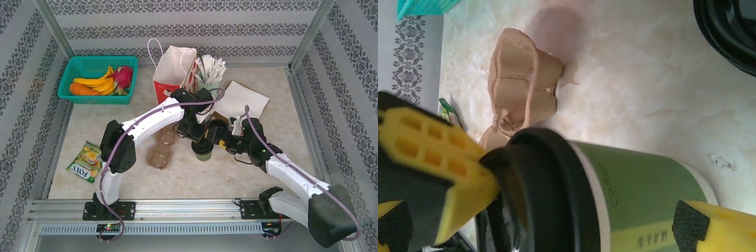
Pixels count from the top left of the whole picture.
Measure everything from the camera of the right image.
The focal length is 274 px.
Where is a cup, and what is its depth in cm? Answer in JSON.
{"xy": [642, 210], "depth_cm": 11.7}
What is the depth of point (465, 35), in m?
0.554
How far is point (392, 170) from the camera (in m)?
0.097
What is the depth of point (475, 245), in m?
0.464
